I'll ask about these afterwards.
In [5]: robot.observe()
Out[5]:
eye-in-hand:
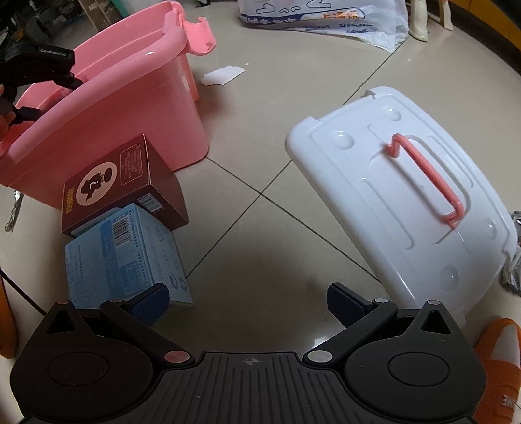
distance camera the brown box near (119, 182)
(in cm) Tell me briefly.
Depth: 17.9 cm.

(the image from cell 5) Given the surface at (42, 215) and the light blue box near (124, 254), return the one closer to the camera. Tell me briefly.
The light blue box near (124, 254) is closer to the camera.

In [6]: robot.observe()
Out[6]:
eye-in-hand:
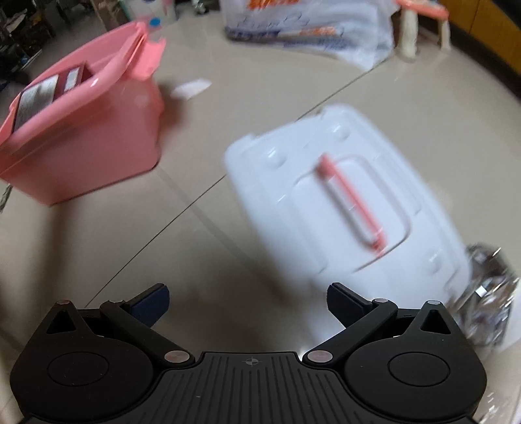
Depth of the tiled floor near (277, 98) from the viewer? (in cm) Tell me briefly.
Looks like 32.4 cm.

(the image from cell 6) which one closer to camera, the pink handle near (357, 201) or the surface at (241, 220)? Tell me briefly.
That would be the pink handle near (357, 201).

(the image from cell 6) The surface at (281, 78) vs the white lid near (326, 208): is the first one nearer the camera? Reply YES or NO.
NO

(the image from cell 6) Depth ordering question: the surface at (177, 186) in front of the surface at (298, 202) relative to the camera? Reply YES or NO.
NO

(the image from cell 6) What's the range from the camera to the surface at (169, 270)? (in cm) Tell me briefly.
Somewhere near 24.1 cm.

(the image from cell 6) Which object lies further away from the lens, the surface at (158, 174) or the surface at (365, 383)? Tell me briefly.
My answer is the surface at (158, 174).

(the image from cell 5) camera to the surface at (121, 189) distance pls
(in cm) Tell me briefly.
Somewhere near 17.6 cm.

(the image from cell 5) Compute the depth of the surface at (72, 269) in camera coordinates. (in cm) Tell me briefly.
17.1 cm from the camera.

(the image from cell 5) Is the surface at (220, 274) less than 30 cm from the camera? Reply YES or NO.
YES

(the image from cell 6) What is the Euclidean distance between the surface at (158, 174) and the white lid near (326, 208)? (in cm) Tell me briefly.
Around 20.6 cm.

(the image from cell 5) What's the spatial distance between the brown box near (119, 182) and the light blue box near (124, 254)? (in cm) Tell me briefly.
That's roughly 6.0 cm.

